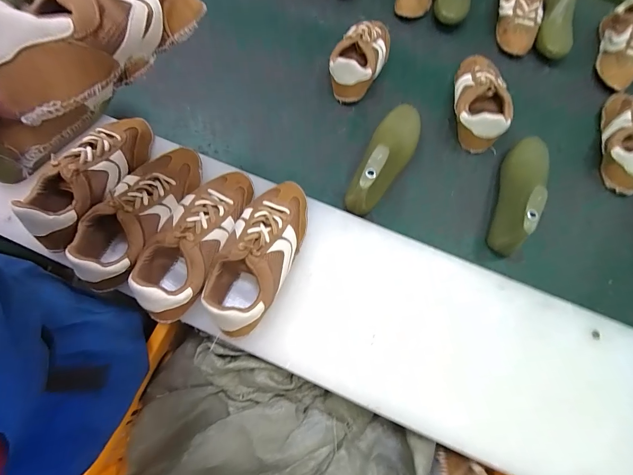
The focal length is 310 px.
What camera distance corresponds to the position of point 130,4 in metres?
0.274

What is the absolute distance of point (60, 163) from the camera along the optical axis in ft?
1.391

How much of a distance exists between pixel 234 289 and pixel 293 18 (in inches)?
24.68

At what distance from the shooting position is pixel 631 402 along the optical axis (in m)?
0.420

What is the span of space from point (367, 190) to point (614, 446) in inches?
18.08

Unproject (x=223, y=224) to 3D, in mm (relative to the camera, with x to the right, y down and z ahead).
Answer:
(-126, -18, 429)

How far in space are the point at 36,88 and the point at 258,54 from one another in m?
0.603

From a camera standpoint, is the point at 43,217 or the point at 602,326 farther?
the point at 602,326

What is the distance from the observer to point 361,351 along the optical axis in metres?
0.421

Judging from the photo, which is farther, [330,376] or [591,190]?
[591,190]

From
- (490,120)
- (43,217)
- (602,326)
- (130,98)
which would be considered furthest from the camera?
(130,98)

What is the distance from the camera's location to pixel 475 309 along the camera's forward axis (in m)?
0.466

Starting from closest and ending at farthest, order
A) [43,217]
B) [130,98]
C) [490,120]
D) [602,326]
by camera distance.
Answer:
[43,217] < [602,326] < [490,120] < [130,98]

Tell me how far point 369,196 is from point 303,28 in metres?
0.461

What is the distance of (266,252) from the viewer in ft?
1.317

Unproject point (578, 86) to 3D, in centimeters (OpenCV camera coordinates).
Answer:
(57.2, -33.1, 68.7)

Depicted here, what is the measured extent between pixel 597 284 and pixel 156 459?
758 millimetres

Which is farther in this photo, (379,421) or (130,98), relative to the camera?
(130,98)

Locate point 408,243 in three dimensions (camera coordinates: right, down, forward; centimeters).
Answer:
(14.1, 0.9, 48.4)

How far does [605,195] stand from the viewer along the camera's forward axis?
0.587 metres

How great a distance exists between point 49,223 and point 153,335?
220 millimetres

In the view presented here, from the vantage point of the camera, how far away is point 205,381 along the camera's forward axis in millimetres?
498

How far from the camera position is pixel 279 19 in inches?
28.61
